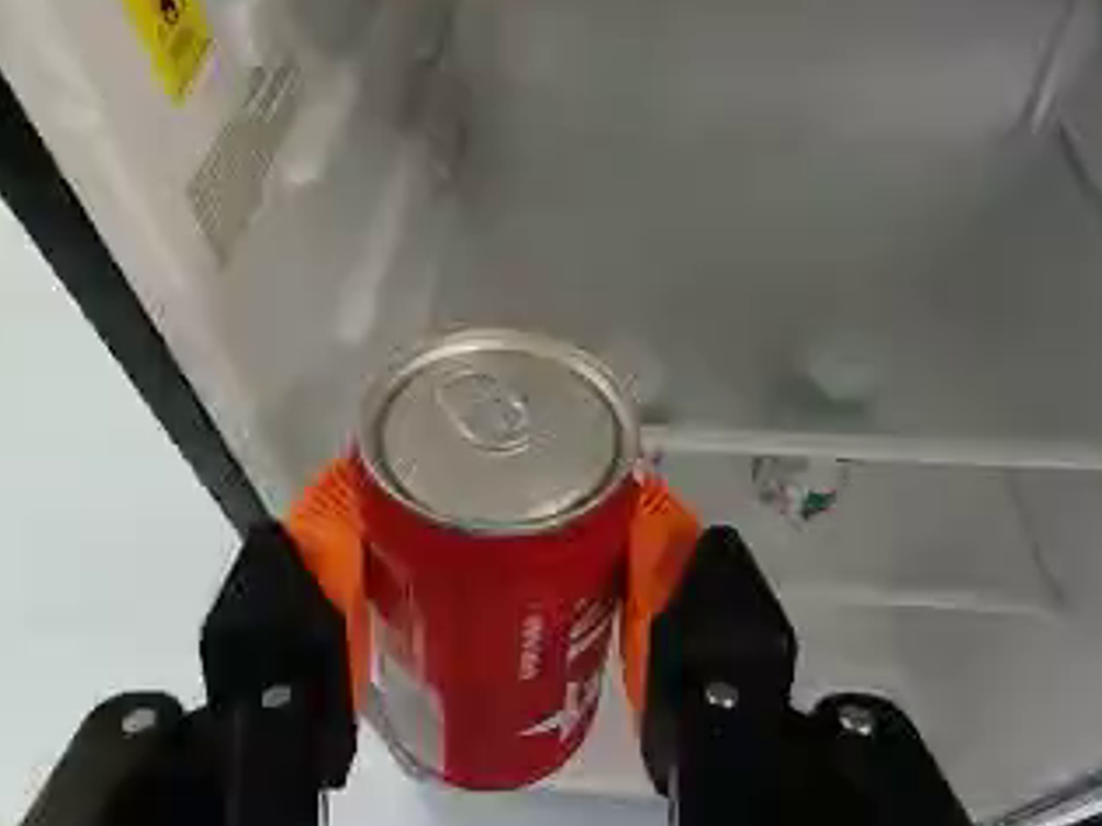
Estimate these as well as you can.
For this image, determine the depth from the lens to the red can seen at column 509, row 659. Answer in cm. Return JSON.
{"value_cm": 14.1}
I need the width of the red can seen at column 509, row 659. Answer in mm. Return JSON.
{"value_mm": 41}
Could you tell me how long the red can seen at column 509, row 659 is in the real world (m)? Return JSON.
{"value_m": 0.088}
